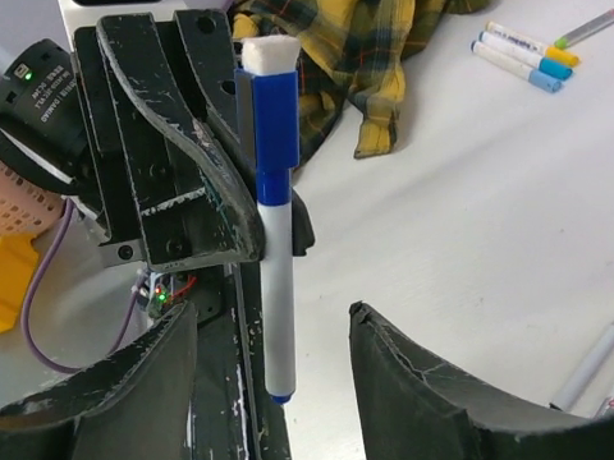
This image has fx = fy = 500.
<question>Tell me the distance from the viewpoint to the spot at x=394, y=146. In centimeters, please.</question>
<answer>It's about 54 centimeters away.</answer>
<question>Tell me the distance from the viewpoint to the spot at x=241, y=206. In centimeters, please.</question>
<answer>It's about 13 centimeters away.</answer>
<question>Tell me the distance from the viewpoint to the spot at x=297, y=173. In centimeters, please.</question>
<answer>It's about 61 centimeters away.</answer>
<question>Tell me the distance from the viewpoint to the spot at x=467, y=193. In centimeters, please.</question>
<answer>It's about 46 centimeters away.</answer>
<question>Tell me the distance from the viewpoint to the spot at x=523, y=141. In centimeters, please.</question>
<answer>It's about 46 centimeters away.</answer>
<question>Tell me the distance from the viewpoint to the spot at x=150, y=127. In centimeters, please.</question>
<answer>It's about 19 centimeters away.</answer>
